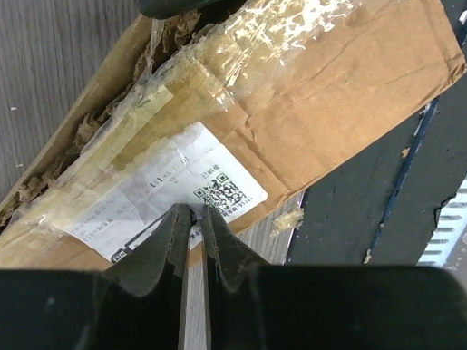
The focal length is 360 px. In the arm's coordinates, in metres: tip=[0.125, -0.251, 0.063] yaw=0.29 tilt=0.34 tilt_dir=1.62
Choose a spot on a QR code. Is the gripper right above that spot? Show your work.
QR code: at (219, 193)
Where the gripper would land: (185, 147)
Gap right in the picture ≈ 0.009 m
Gap up in the picture ≈ 0.013 m (measured in the arm's xy plane; from this camera angle, the point appears below the landing spot)
Picture right, in the arm's axes = (cos(yaw), sin(yaw)) = (cos(0.29), sin(0.29)) = (0.958, 0.286)
Picture up, in the arm's axes = (-sin(yaw), cos(yaw)) = (-0.286, 0.958)
Move = gap right · picture right + gap up · picture up = 0.009 · (0.958, 0.286) + 0.013 · (-0.286, 0.958) = (0.005, 0.015) m
New position = tip + move = (0.125, -0.251) + (0.005, 0.015) = (0.130, -0.236) m
Distance to move = √(0.005² + 0.015²) = 0.016 m
Lined up (within 0.02 m)? 0.016 < 0.02, so yes
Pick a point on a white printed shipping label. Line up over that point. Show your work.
White printed shipping label: at (193, 170)
Where the gripper would land: (185, 147)
Gap right in the picture ≈ 0.000 m
Gap up in the picture ≈ 0.024 m (measured in the arm's xy plane; from this camera angle, the point appears below the landing spot)
Picture right, in the arm's axes = (cos(yaw), sin(yaw)) = (cos(0.29), sin(0.29)) = (0.958, 0.286)
Picture up, in the arm's axes = (-sin(yaw), cos(yaw)) = (-0.286, 0.958)
Move = gap right · picture right + gap up · picture up = 0.000 · (0.958, 0.286) + 0.024 · (-0.286, 0.958) = (-0.007, 0.023) m
New position = tip + move = (0.125, -0.251) + (-0.007, 0.023) = (0.118, -0.228) m
Distance to move = √((-0.007)² + 0.023²) = 0.024 m
Already lined up (within 0.02 m)? 0.024 ≥ 0.02, so no
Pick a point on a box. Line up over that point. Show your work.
Box: at (269, 95)
Where the gripper would land: (185, 147)
Gap right in the picture ≈ 0.026 m
Gap up in the picture ≈ 0.051 m
Picture right, in the arm's axes = (cos(yaw), sin(yaw)) = (cos(0.29), sin(0.29)) = (0.958, 0.286)
Picture up, in the arm's axes = (-sin(yaw), cos(yaw)) = (-0.286, 0.958)
Move = gap right · picture right + gap up · picture up = 0.026 · (0.958, 0.286) + 0.051 · (-0.286, 0.958) = (0.010, 0.056) m
New position = tip + move = (0.125, -0.251) + (0.010, 0.056) = (0.135, -0.195) m
Distance to move = √(0.010² + 0.056²) = 0.057 m
Already lined up (within 0.02 m)? 0.057 ≥ 0.02, so no
